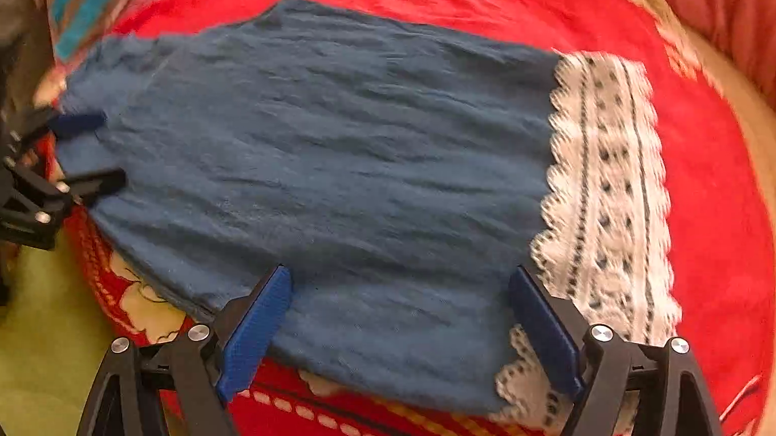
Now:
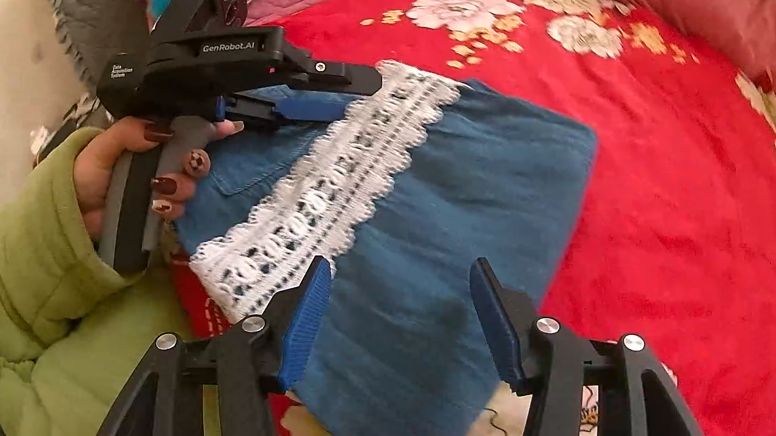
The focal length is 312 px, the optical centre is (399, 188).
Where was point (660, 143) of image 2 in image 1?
[491, 19]
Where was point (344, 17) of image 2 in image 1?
out of view
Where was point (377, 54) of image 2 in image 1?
[228, 5]
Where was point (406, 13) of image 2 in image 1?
out of view
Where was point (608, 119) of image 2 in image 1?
[431, 8]
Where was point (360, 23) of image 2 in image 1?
out of view
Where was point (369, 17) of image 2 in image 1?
out of view
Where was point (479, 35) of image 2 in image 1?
out of view
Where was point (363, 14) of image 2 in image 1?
out of view
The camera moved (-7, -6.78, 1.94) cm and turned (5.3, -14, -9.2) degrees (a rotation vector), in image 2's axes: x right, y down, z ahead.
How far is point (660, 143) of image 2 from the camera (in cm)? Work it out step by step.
Match in image 1: (491, 19)
Lens distortion: too large to triangulate
Depth ~ 19.7 cm
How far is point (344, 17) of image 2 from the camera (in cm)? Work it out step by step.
Match in image 1: out of view, so can't triangulate
Depth ~ 42.3 cm
